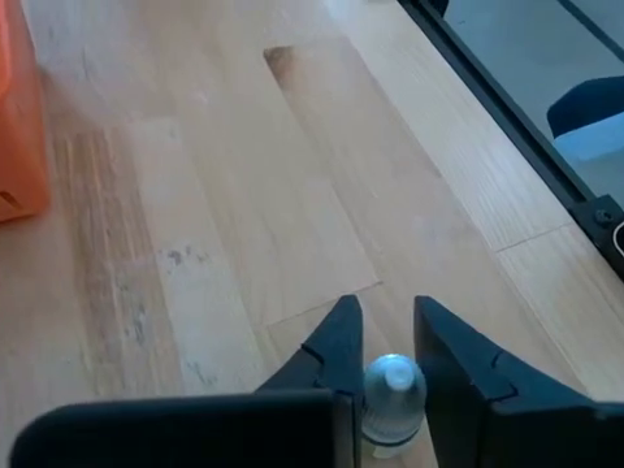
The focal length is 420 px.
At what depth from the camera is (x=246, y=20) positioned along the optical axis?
0.222 meters

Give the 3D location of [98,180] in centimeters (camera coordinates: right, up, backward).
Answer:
(-7.9, 2.0, -16.3)

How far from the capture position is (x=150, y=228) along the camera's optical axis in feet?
0.505

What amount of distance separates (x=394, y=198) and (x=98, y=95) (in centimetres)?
13.2

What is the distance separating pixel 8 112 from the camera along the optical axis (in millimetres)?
110

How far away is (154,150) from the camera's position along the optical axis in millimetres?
172

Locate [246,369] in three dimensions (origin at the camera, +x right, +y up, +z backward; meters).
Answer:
(-0.020, -0.041, -0.130)

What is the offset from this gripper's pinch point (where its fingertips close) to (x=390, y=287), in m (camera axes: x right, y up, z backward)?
(0.008, 0.001, -0.039)

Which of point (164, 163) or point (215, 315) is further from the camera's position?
point (164, 163)

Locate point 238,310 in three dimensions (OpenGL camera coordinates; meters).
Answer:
(-0.023, -0.025, -0.140)

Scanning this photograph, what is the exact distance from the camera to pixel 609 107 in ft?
2.136

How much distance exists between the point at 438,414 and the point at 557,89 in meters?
1.847

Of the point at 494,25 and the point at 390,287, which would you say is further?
the point at 494,25

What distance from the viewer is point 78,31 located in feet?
0.679

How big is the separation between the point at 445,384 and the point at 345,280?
73mm

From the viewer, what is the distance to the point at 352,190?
0.552 feet

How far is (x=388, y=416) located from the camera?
0.084 metres

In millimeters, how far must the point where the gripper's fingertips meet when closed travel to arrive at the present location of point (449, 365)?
35

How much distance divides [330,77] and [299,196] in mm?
74

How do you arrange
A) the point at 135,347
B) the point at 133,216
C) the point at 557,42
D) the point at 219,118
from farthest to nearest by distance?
the point at 557,42 > the point at 219,118 > the point at 133,216 > the point at 135,347

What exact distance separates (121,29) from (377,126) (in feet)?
0.434

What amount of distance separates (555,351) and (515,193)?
69mm

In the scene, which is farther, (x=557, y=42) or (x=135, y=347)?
(x=557, y=42)

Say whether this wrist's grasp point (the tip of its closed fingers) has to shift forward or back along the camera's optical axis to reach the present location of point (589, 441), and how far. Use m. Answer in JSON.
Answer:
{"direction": "back", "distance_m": 0.072}

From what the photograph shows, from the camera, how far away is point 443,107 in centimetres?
19.9

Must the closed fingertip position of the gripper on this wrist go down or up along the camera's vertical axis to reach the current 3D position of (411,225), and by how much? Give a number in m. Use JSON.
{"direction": "up", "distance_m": 0.024}

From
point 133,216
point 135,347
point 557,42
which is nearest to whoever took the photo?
point 135,347
